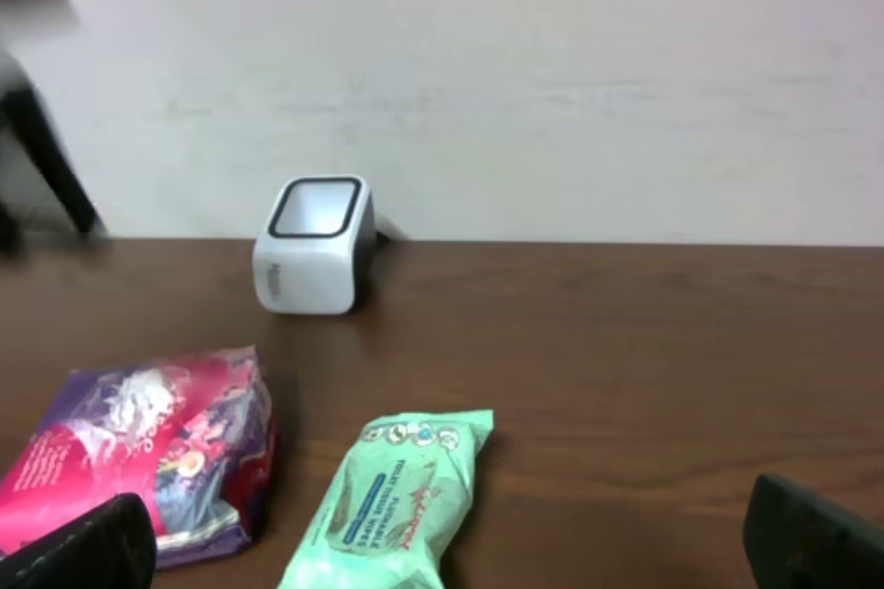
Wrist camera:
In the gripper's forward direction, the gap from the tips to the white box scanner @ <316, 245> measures 38 cm.
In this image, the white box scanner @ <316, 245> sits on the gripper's left.
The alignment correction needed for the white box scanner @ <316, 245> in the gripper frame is 10 cm to the left and 7 cm down.
